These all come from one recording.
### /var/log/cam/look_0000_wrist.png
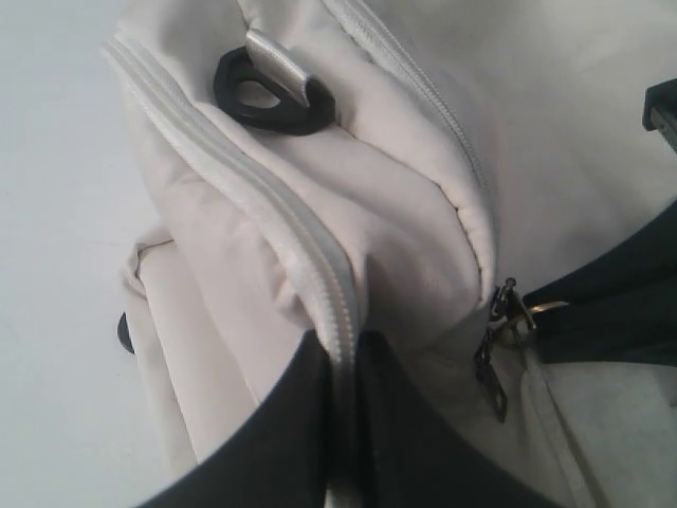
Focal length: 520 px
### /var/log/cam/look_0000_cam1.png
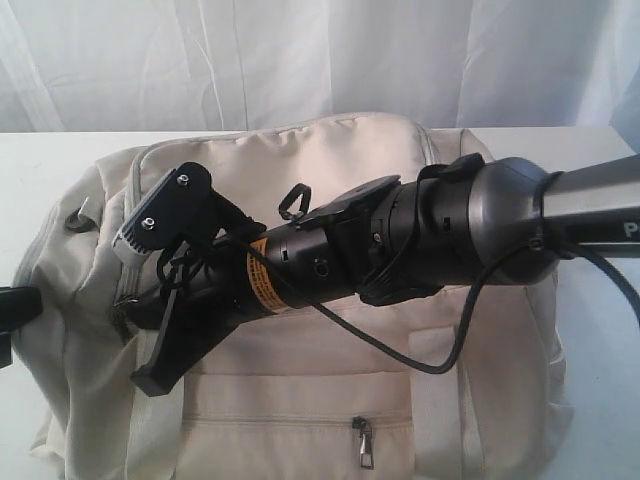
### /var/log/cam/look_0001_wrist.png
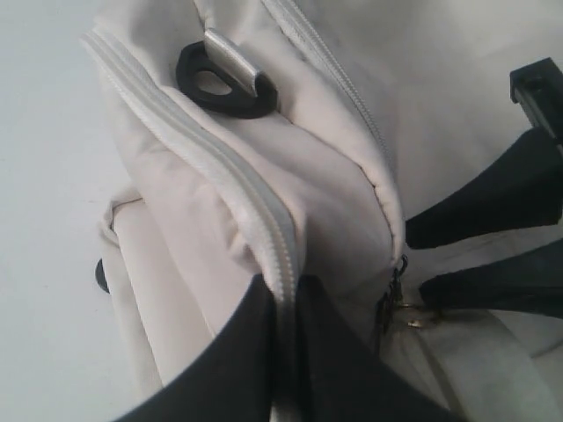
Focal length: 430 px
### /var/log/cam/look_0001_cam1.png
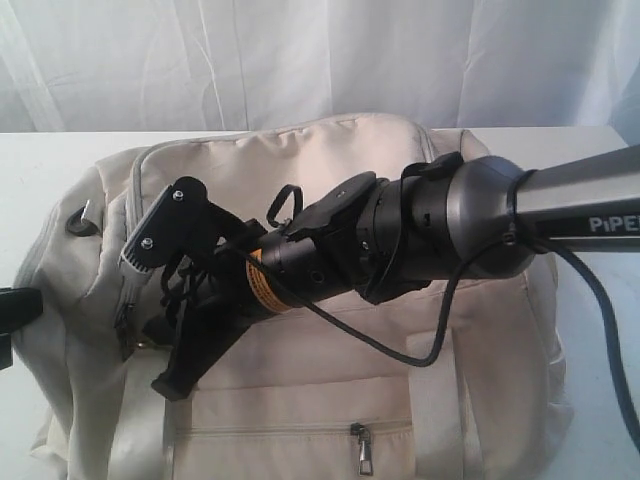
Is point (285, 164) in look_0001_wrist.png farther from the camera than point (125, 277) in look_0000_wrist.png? Nope.
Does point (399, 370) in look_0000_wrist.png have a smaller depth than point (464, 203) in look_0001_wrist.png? Yep.
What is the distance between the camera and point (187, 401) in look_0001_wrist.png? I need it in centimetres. 6.3 cm.
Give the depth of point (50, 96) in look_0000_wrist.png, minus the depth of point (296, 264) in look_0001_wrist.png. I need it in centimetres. 24.5 cm.
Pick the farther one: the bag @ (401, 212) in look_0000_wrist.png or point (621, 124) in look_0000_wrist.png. Point (621, 124) in look_0000_wrist.png.
